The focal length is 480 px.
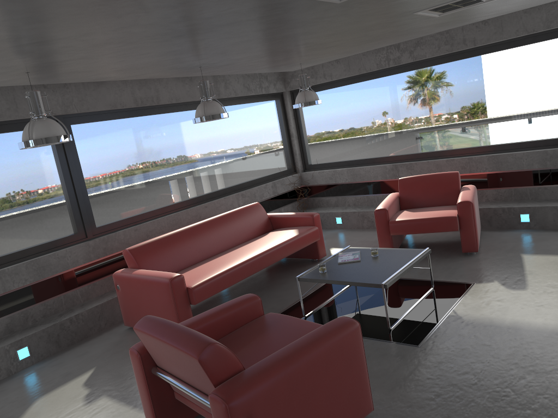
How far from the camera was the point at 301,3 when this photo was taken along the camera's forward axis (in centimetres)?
310

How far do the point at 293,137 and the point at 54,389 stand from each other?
230 inches

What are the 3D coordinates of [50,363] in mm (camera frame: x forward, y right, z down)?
(4816, -2278, 1545)

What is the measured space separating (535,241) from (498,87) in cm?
224

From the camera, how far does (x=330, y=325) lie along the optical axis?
2935 millimetres

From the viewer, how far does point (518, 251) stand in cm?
558

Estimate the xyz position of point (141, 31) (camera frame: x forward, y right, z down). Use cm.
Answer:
(306, -87, -113)

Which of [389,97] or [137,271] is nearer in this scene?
[137,271]

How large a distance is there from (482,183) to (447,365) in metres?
4.11

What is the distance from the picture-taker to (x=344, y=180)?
27.4 feet

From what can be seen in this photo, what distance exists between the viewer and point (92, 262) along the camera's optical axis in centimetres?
574

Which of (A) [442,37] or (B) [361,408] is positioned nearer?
(B) [361,408]

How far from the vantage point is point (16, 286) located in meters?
5.08

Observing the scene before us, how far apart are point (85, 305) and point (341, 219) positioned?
4283 mm

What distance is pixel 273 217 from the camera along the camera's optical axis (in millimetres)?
6857

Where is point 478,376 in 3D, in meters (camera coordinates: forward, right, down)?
(3.30, 1.36, 1.15)

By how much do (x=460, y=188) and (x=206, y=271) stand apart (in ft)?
11.5

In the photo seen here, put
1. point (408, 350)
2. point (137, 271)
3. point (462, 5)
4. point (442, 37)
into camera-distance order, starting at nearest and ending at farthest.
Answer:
point (408, 350) < point (462, 5) < point (137, 271) < point (442, 37)

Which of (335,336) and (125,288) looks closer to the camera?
(335,336)

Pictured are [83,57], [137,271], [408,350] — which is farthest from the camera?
[137,271]

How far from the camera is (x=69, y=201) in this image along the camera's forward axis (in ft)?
18.5

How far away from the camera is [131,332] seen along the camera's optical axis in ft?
17.2

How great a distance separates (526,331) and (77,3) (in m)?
3.78
